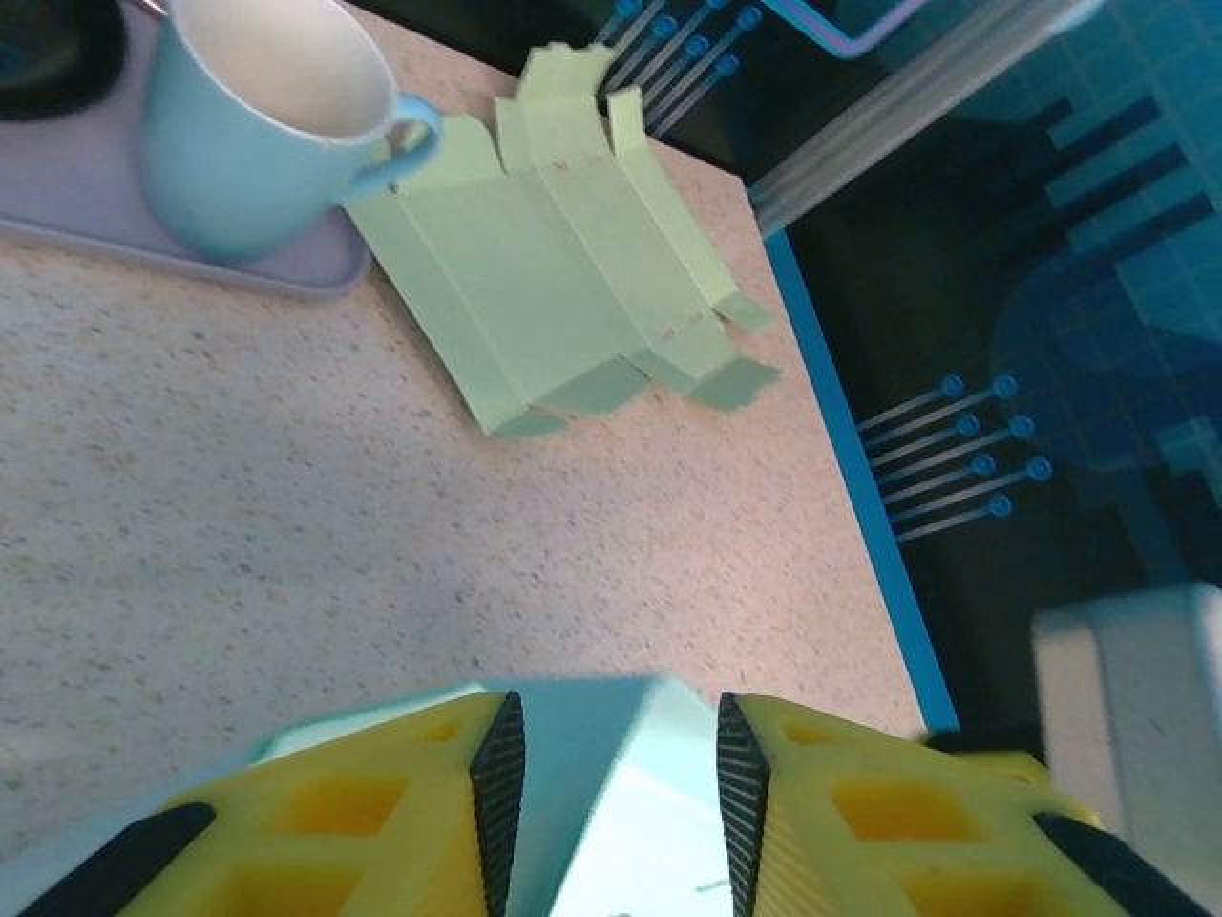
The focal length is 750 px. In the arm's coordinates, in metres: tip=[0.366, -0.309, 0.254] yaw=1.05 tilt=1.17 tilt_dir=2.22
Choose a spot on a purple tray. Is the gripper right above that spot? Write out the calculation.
Purple tray: at (69, 180)
Spot straight below the gripper: (530, 750)
Error right in the picture ≈ -0.104 m
Error up in the picture ≈ 0.237 m
Picture right, in the arm's axes = (cos(yaw), sin(yaw)) = (cos(1.05), sin(1.05)) = (0.498, 0.867)
Picture up, in the arm's axes = (-sin(yaw), cos(yaw)) = (-0.867, 0.498)
Move = error right × picture right + error up × picture up = -0.104 × (0.498, 0.867) + 0.237 × (-0.867, 0.498) = (-0.257, 0.028) m
Target = tip + move = (0.366, -0.309) + (-0.257, 0.028) = (0.109, -0.281) m
Length of the move = √((-0.257)² + 0.028²) = 0.259 m
Lined up (within 0.02 m)? 0.259 ≥ 0.02, so no
